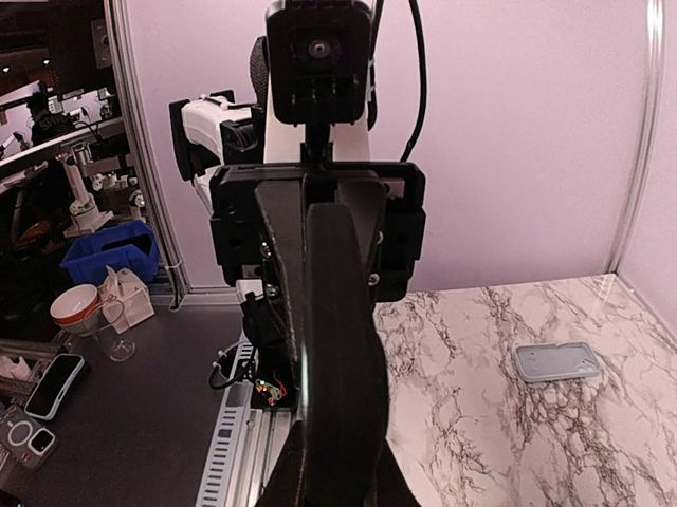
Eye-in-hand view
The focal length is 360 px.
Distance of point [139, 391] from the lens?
Approx. 52.1 cm.
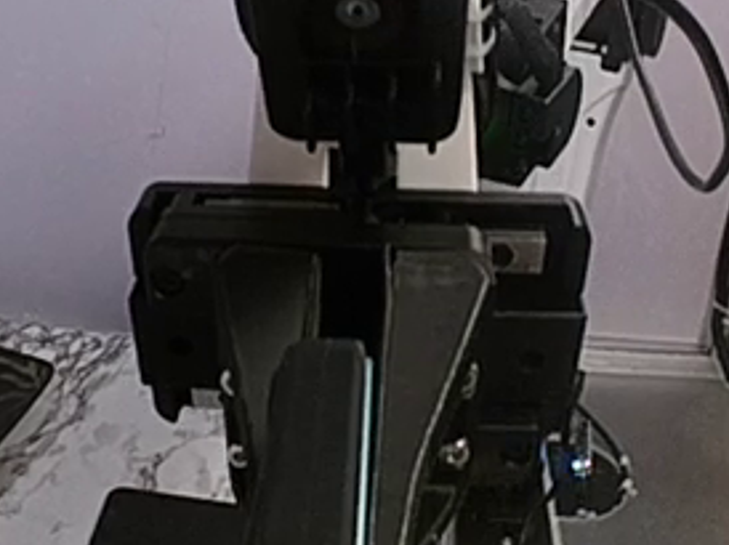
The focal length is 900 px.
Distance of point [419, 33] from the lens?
Approx. 14.8 cm.
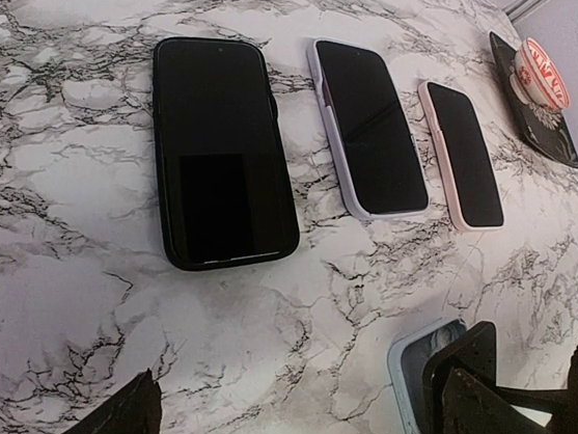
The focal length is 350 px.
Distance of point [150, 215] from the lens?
Approx. 17.9 cm.
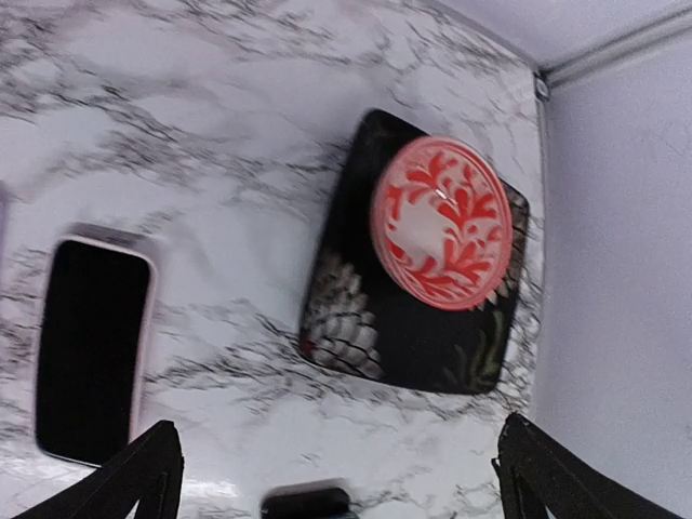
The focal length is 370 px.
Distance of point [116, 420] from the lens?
Approx. 19.2 cm.
